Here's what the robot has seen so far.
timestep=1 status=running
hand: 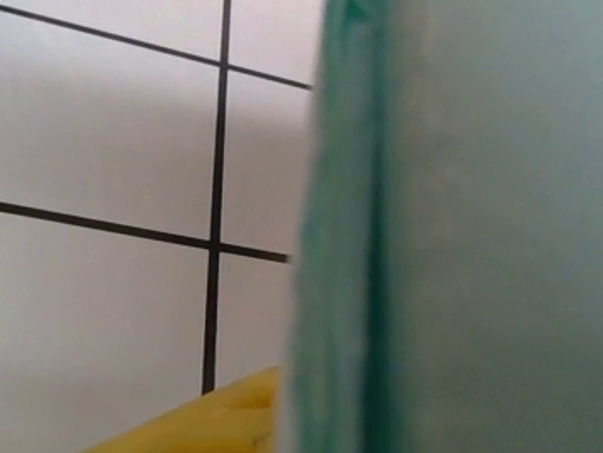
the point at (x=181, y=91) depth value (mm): 277
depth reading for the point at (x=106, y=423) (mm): 187
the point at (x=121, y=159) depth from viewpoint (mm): 243
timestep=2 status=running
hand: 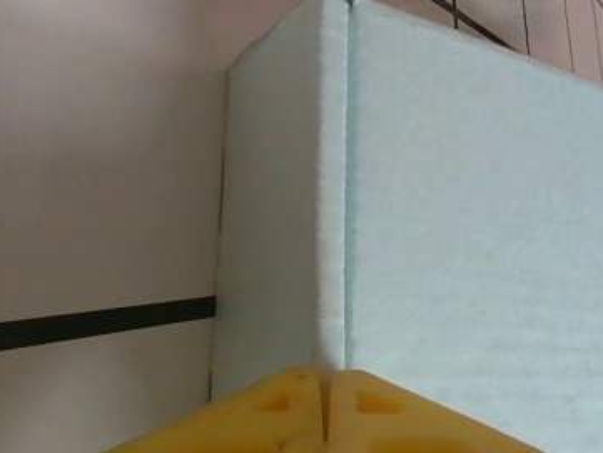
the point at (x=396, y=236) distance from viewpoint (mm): 112
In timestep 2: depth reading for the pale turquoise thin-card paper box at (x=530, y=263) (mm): 131
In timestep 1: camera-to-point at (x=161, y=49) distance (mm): 288
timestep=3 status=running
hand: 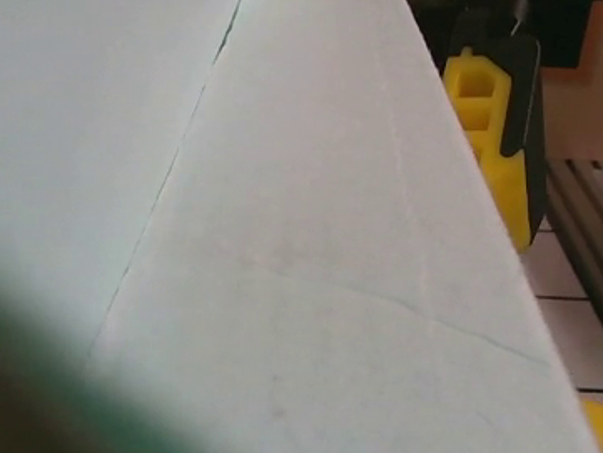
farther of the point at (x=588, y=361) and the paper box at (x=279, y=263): point at (x=588, y=361)
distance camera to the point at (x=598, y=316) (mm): 535
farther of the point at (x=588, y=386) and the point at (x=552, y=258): point at (x=552, y=258)
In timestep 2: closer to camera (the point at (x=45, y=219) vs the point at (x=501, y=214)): point at (x=45, y=219)
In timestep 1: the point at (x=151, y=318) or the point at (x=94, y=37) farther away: point at (x=94, y=37)
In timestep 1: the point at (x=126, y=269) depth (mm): 218
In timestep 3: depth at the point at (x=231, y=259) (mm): 66
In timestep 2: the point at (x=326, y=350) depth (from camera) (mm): 102
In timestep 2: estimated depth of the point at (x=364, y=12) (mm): 114
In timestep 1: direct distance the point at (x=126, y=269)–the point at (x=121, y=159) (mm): 47
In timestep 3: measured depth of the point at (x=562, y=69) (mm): 699
